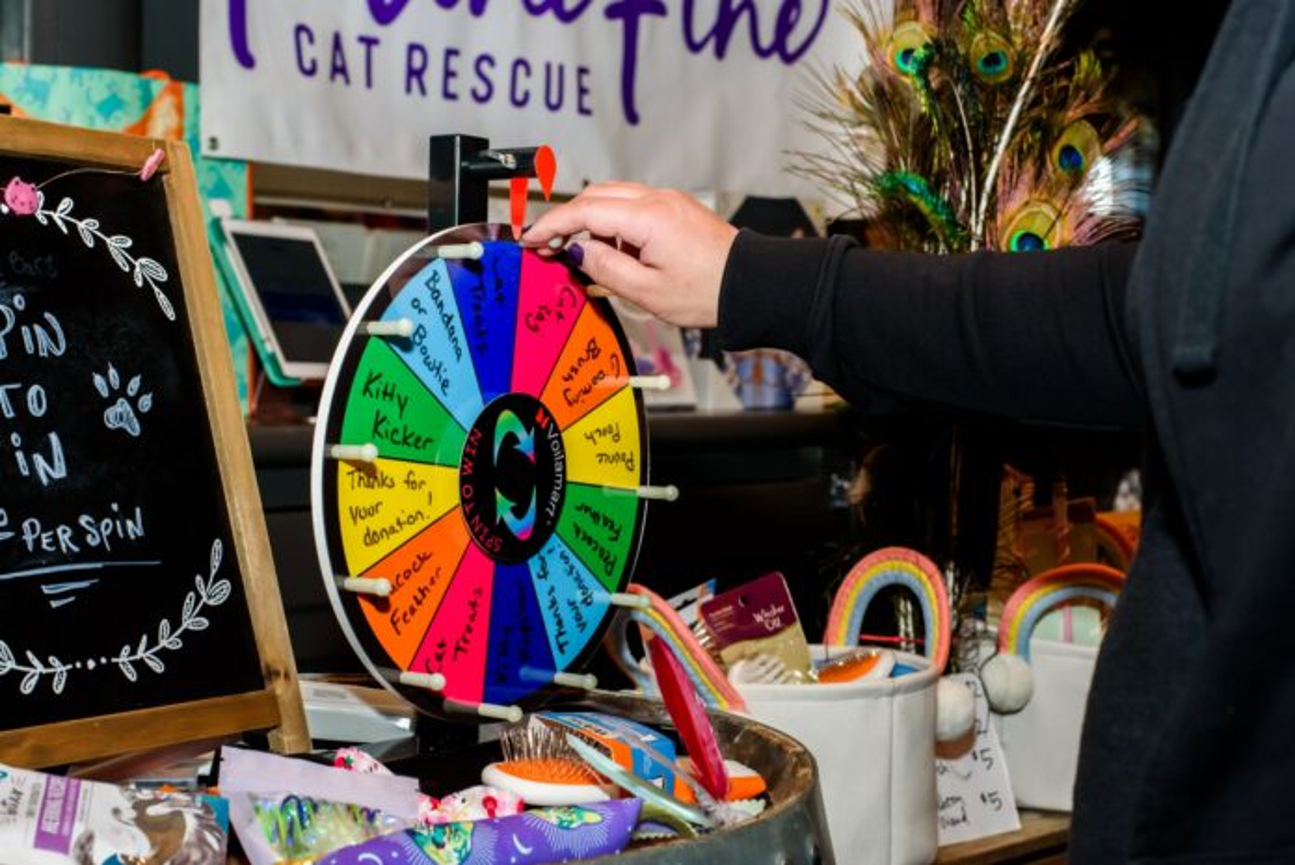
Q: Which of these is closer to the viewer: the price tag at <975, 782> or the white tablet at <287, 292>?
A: the price tag
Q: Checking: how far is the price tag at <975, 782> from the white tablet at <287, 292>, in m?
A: 0.96 meters
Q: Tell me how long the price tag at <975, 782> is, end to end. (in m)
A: 0.15 meters
